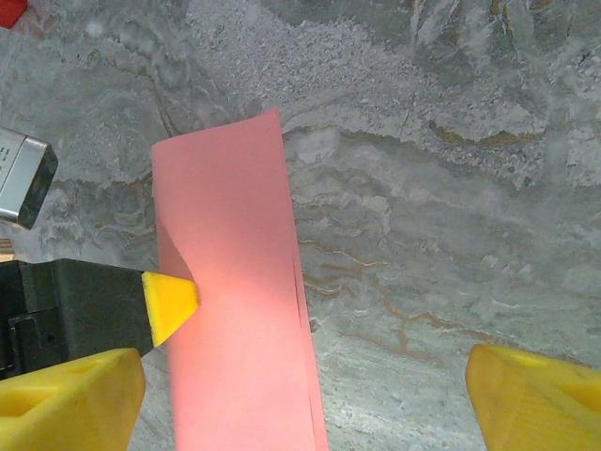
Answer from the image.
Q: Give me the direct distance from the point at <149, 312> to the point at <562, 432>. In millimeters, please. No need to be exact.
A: 155 millimeters
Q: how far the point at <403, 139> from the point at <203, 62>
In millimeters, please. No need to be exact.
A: 148 millimeters
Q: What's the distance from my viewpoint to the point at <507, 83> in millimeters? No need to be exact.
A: 132 millimeters
